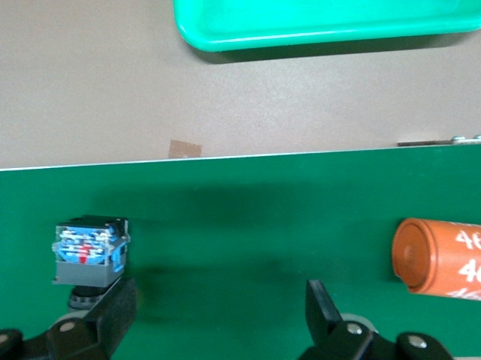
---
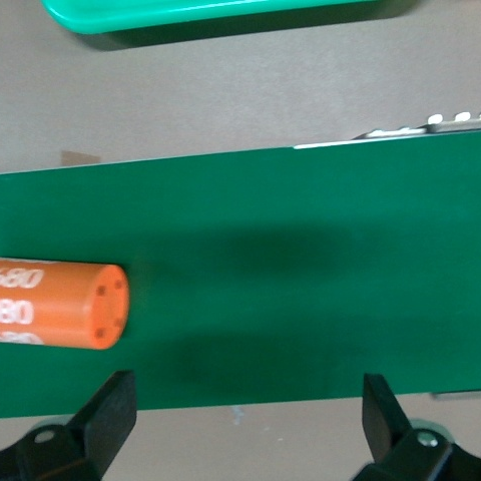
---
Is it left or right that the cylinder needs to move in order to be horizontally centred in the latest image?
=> right
